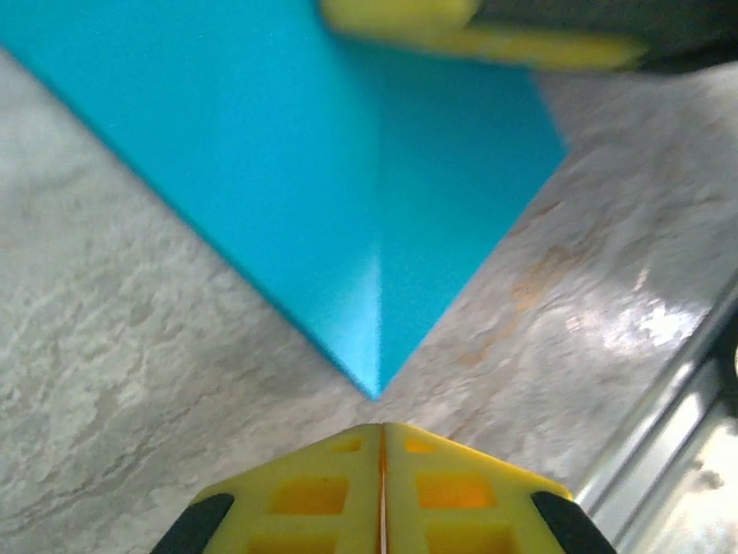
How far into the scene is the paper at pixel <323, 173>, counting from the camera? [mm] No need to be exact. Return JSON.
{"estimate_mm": 103}
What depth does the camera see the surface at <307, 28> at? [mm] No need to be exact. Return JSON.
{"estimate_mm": 97}
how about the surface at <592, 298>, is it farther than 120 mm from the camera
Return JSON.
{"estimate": true}
